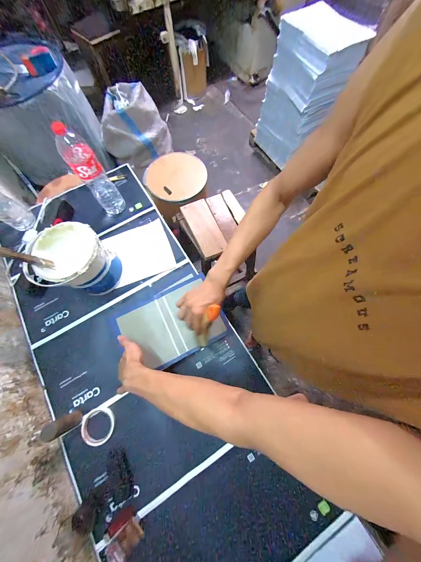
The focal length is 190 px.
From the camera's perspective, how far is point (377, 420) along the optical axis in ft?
0.572

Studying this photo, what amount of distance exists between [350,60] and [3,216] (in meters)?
2.134

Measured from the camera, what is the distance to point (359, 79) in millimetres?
210

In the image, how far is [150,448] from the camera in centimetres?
58.1

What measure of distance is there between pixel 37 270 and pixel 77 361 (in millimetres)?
327

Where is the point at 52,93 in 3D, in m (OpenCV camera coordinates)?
(-0.822, -0.971, 0.984)

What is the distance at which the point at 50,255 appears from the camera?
0.581 meters

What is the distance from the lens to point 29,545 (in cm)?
43.4

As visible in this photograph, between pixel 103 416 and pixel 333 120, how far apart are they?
34.85 inches

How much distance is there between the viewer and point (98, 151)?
132.6cm

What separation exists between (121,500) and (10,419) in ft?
1.266

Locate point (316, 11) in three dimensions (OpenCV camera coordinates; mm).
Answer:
(710, -1804, 1270)

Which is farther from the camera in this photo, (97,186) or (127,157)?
(127,157)

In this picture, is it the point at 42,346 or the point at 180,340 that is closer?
the point at 180,340

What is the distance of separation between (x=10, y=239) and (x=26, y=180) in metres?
0.830

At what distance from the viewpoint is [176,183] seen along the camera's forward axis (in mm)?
1207

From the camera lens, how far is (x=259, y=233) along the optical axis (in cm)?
41.6

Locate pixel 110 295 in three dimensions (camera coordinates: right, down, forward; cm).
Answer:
(-37.3, 5.4, 71.0)

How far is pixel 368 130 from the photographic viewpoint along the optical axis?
0.648ft

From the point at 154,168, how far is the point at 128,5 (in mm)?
1820

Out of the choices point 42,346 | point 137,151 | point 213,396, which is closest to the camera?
point 213,396

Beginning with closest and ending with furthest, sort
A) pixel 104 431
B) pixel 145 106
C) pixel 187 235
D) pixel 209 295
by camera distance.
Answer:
pixel 209 295 → pixel 104 431 → pixel 187 235 → pixel 145 106

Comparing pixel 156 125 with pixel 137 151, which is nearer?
pixel 156 125
